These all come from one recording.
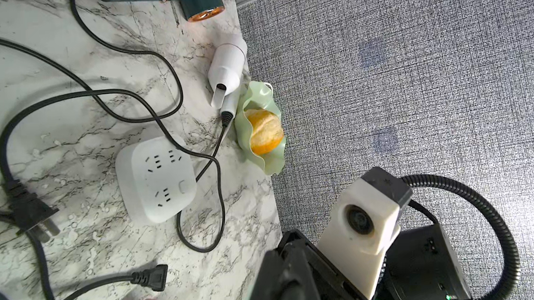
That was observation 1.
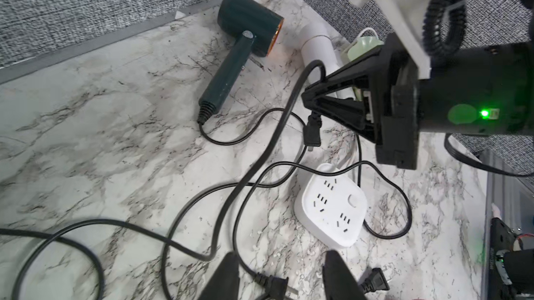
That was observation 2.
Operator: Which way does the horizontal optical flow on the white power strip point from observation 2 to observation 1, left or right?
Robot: left
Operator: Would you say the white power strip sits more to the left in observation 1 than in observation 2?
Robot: yes
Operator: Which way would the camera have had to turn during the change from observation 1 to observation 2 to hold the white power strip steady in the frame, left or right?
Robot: right
